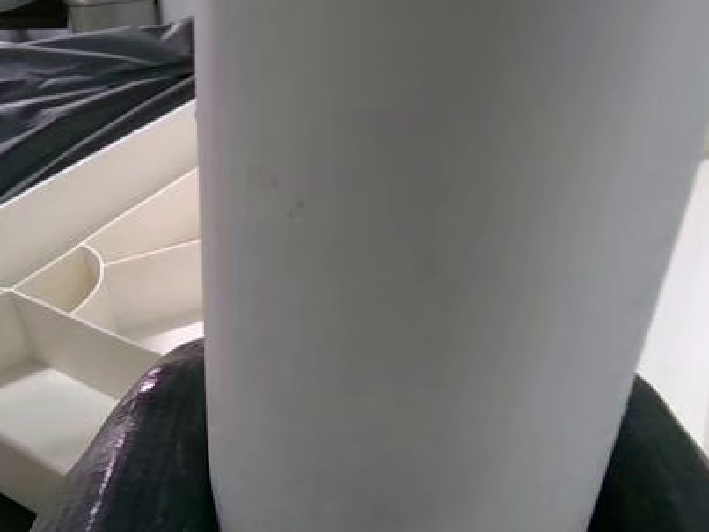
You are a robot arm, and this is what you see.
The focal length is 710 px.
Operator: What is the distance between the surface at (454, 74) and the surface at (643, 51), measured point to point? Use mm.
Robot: about 13 mm
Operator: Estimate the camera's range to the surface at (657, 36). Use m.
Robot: about 0.051 m
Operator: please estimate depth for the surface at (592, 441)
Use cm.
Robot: about 5.7 cm
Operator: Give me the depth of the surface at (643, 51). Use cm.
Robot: about 5.1 cm
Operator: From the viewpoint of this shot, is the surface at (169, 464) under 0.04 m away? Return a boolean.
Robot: false
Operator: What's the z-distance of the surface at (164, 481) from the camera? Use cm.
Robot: about 5.9 cm
